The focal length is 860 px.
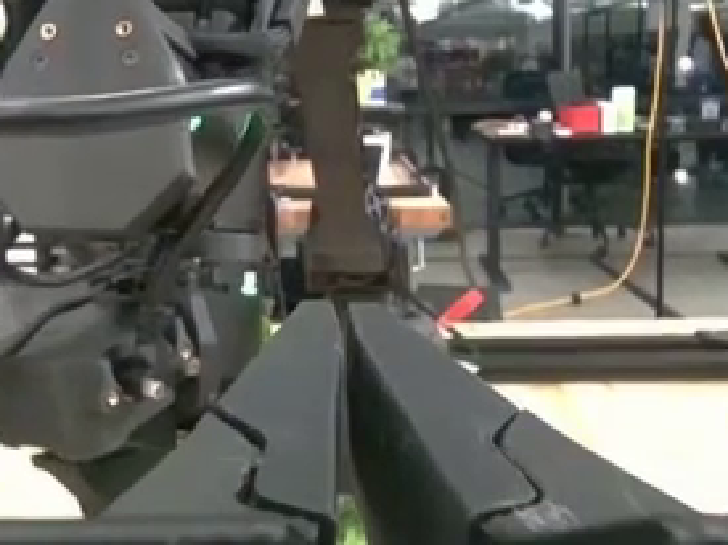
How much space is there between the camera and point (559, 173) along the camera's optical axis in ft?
14.61

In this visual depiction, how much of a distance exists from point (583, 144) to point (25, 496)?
11.923 ft

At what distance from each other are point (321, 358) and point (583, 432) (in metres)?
0.63

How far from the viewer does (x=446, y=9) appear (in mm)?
4659

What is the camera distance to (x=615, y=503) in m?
0.06

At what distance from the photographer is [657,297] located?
3.76 meters

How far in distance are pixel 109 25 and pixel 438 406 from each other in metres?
0.20

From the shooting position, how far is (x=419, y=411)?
0.258ft

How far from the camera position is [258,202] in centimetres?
32.5

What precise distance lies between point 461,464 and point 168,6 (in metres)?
0.28

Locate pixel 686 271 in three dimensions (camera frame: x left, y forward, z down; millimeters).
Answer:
(-1645, 4612, -20)

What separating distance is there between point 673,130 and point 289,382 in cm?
428.1

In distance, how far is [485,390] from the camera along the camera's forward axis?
3.25 inches

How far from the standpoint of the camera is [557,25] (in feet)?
15.18

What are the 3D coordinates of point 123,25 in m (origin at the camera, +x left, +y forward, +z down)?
(0.070, 0.239, -0.072)

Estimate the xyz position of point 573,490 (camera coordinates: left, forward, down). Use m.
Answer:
(-0.015, 0.065, 0.016)

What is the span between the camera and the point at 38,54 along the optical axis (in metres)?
0.24
